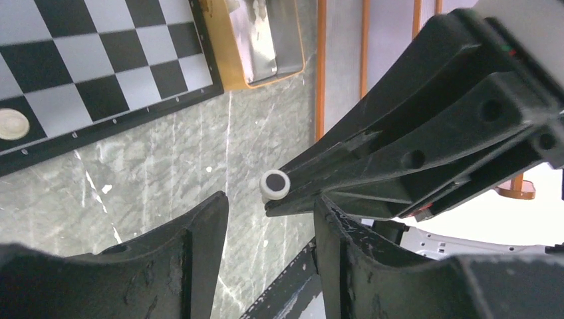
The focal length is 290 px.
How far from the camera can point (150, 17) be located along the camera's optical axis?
25.6cm

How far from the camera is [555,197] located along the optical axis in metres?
0.586

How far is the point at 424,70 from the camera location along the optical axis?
0.123 meters

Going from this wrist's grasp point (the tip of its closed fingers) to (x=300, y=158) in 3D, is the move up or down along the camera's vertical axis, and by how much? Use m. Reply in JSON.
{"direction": "up", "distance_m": 0.019}

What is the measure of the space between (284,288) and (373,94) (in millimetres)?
422

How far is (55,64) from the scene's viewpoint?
0.207m

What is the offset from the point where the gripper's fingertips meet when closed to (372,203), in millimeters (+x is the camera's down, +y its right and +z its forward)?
(8, 61, 23)

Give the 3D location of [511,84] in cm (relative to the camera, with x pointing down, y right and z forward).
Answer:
(-2.7, 8.1, 9.9)

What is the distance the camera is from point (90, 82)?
225 mm

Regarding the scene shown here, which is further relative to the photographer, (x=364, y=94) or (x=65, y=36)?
(x=364, y=94)

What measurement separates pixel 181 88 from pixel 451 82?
0.241 metres

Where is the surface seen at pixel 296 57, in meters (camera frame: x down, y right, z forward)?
(-0.141, 0.021, 0.389)

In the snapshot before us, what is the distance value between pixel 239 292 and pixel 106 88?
307mm

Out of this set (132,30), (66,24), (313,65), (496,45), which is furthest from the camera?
(313,65)

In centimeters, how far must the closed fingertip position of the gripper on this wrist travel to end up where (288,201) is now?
1.0

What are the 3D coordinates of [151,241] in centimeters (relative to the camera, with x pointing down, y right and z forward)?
(2.2, -3.6, 8.0)

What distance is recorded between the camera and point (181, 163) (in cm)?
31.4

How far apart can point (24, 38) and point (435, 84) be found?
25.6 centimetres

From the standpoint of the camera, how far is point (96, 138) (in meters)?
0.233

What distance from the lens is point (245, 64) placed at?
14.54 inches

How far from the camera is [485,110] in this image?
0.340 ft

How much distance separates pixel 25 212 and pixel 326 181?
0.753 ft

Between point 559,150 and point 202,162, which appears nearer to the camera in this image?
point 559,150

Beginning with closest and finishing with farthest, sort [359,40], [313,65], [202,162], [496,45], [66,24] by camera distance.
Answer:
[496,45], [66,24], [202,162], [313,65], [359,40]

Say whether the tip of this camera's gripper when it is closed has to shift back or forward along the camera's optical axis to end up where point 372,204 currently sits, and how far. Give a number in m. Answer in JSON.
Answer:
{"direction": "forward", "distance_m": 0.023}

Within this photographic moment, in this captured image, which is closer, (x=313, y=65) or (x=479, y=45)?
(x=479, y=45)

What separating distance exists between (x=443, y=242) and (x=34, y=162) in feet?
1.739
